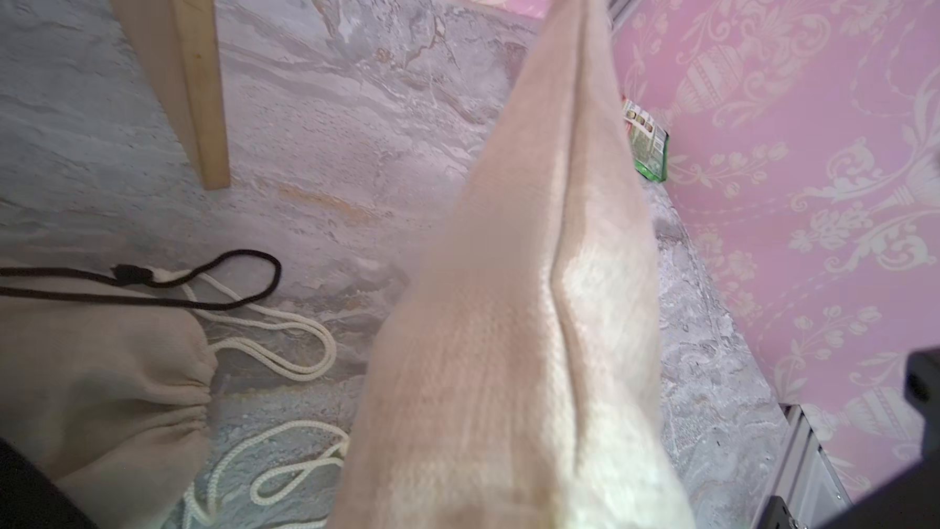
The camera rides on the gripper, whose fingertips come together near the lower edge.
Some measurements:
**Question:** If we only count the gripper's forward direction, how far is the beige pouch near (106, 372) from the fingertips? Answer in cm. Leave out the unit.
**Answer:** 4.9

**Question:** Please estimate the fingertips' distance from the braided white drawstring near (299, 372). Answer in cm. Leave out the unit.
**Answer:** 18.2

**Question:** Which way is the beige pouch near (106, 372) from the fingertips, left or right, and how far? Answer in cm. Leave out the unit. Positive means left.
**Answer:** 15.2

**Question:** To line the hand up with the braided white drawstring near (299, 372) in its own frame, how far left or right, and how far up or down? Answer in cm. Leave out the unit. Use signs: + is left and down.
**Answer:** 12.7, 4.7

